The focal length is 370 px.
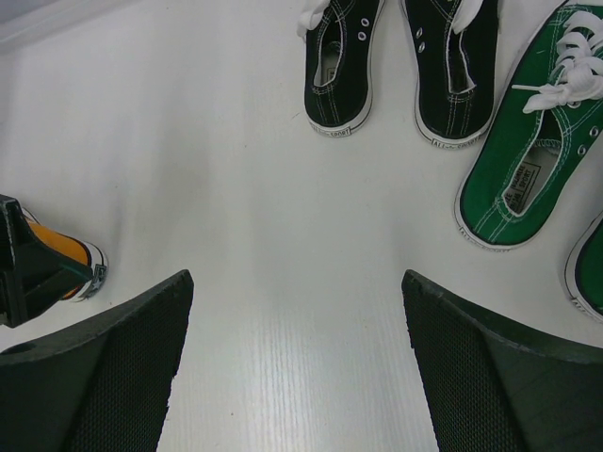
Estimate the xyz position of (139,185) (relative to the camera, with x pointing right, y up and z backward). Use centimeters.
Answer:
(-18.4, 4.8, -42.2)

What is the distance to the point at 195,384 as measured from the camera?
337 mm

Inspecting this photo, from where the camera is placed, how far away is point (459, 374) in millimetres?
95

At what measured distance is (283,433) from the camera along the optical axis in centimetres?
30.4

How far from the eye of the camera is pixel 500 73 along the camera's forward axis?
1.077 ft

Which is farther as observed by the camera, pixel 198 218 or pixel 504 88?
pixel 198 218

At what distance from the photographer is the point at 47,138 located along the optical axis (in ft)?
1.615

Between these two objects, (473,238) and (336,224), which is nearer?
(473,238)

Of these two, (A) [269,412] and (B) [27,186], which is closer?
(A) [269,412]

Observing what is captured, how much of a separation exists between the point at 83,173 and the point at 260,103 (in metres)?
0.242

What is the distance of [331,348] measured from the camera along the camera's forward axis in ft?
1.022

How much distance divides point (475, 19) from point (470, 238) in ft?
0.563

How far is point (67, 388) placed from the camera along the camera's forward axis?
69mm

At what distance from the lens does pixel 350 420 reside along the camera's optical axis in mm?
292

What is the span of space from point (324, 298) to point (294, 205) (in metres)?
0.094

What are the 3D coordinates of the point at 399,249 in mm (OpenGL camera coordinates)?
(86, -19, -316)

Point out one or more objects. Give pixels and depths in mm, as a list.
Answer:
- green sneaker [490,160]: 272 mm

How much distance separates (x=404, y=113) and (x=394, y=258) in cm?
14.0
